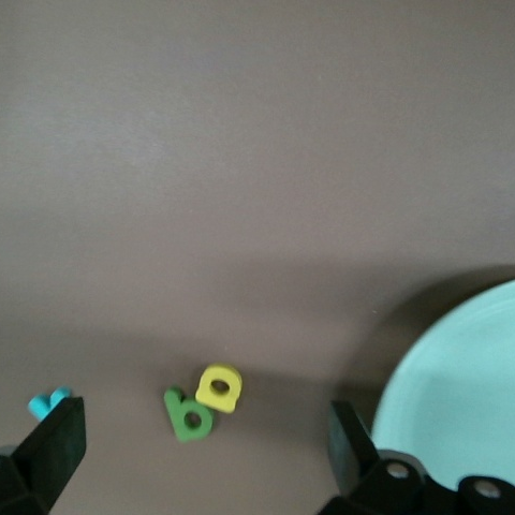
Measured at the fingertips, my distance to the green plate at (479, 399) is 154 mm.
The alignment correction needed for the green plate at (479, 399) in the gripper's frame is 142 mm to the right and 23 mm down.
